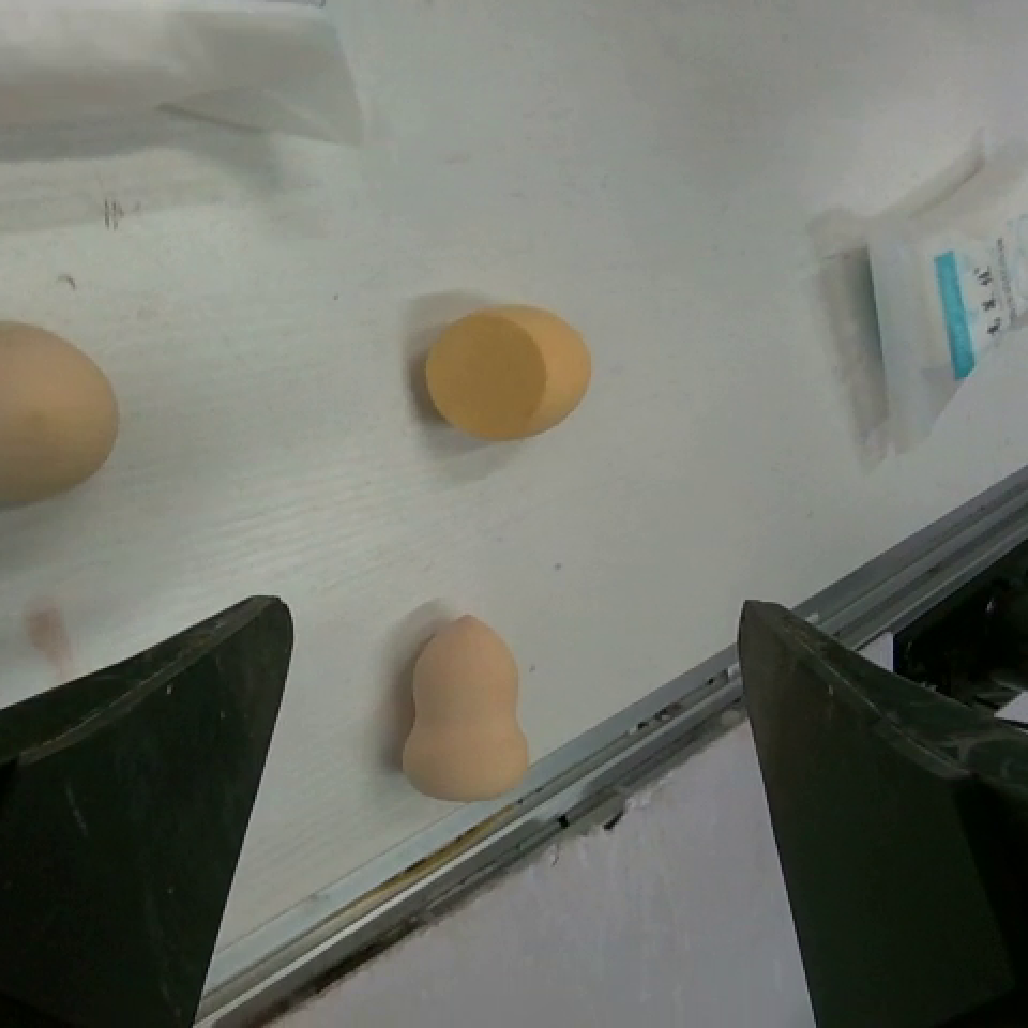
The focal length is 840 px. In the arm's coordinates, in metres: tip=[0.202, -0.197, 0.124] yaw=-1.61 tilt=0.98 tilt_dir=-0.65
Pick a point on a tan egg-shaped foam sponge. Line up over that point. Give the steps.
Tan egg-shaped foam sponge: pixel (463, 748)
Where the gripper would land: (264, 538)
Gap right in the picture ≈ 0.046 m
Gap up in the picture ≈ -0.064 m
Picture right, in the arm's axes = (cos(yaw), sin(yaw)) = (cos(-1.61), sin(-1.61)) = (-0.039, -0.999)
Picture up, in the arm's axes = (-sin(yaw), cos(yaw)) = (0.999, -0.039)
Move = gap right × picture right + gap up × picture up = 0.046 × (-0.039, -0.999) + (-0.064) × (0.999, -0.039) = (-0.066, -0.043) m
Target = tip + move = (0.202, -0.197) + (-0.066, -0.043) = (0.136, -0.240) m
Distance to move = √((-0.066)² + (-0.043)²) = 0.079 m
Lined up before the move (within 0.02 m)? 0.079 ≥ 0.02, so no
